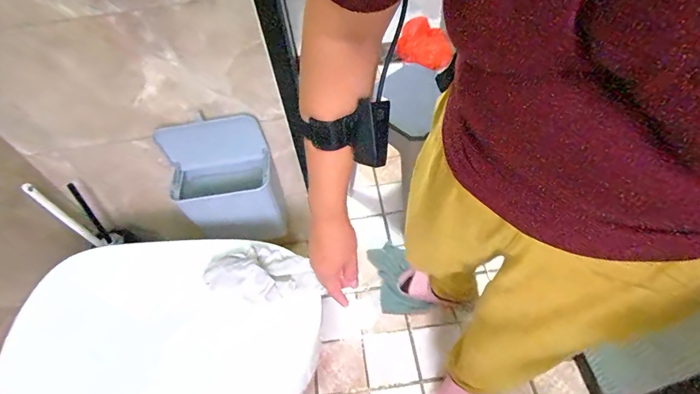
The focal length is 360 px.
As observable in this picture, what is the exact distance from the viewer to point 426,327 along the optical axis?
3.657 feet

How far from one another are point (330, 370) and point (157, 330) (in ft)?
1.627

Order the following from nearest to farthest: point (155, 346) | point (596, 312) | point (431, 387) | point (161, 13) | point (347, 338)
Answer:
point (596, 312) → point (161, 13) → point (155, 346) → point (431, 387) → point (347, 338)

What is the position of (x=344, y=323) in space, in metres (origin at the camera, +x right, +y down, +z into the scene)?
(-0.017, 0.395, 1.136)

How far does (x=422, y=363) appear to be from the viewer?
1059 millimetres

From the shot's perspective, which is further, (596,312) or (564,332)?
(564,332)

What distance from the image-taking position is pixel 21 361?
0.707 metres

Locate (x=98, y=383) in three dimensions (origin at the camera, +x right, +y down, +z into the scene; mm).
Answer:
(-522, 386, 753)

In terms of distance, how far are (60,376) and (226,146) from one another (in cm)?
59.3

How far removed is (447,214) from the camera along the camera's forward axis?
43.1 cm

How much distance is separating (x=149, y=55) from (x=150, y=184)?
410 mm

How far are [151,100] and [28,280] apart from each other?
516mm

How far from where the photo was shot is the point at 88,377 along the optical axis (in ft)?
2.451

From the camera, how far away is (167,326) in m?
0.833

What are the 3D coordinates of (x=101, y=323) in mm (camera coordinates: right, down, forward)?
(-536, 272, 782)

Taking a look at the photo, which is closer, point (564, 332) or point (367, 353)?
point (564, 332)

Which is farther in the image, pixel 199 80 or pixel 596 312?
pixel 199 80

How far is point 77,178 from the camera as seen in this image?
0.986 meters

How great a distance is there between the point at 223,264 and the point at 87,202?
1.854 feet

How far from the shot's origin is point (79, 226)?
40.03 inches

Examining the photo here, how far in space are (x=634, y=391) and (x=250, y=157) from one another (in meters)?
1.033

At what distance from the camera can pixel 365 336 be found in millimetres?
1121

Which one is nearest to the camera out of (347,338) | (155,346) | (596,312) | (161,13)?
(596,312)
